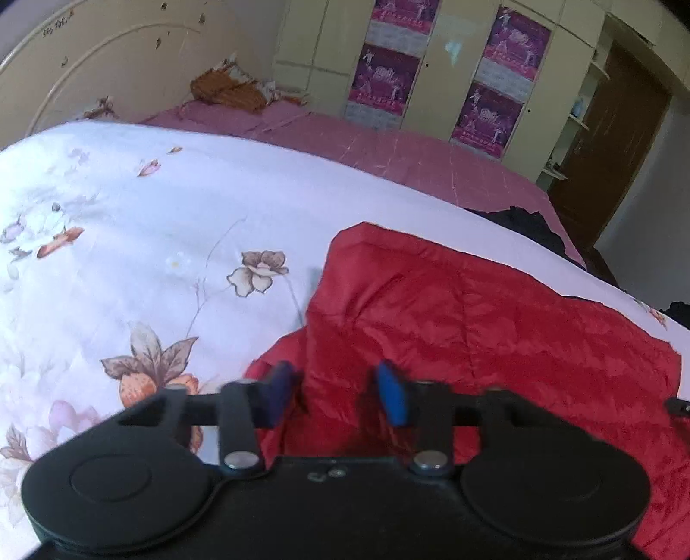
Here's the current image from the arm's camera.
Query: Quick one: depth of the pink sheet at (x=410, y=151)? [cm] Reply in plain English.
Result: I'd estimate 126.8 cm.
Query: How far away does the spot at pixel (x=238, y=47) sit from the point where this was shot? [cm] Reply in plain English.
Result: Depth: 126.1 cm.
Query: Tell me the distance from the viewpoint to the spot at pixel (x=185, y=363). [cm] Reply in plain English.
Result: Maybe 16.8 cm.
Query: What's the depth to the white floral quilt at (x=173, y=216)? [cm] Reply in plain English.
Result: Roughly 25.4 cm.
Query: Estimate how far from the lens the spot at pixel (x=291, y=93) is. [cm] Reply in plain English.
Result: That's 178.9 cm.
Query: Estimate depth: the spot at pixel (x=292, y=315). [cm] Reply in plain English.
Result: The camera is 21.3 cm from the spot at pixel (x=292, y=315).
Query: Can you estimate how far the pink sheet at (x=410, y=151) is from the white floral quilt at (x=173, y=216)? [cm] Reply in plain English.
Result: About 123.5 cm, straight-line.
